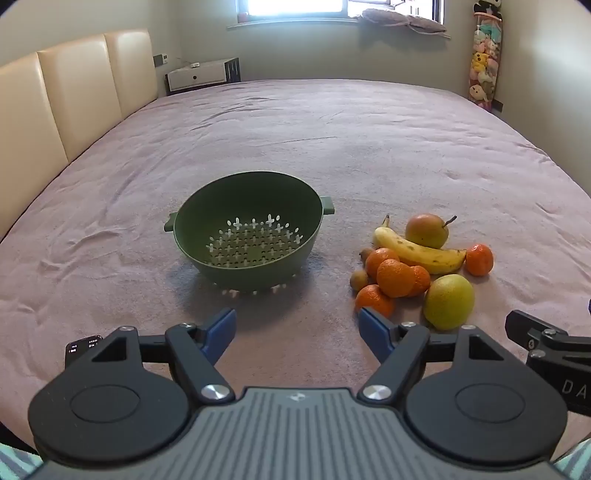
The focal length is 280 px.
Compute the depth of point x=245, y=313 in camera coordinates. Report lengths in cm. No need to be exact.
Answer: 33cm
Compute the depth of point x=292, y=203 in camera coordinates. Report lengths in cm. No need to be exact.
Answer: 41cm
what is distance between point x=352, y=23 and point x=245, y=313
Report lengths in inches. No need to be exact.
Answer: 92in
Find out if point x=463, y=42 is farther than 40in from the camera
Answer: yes
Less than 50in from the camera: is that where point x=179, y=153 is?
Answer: yes
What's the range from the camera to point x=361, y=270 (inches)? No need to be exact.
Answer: 15in
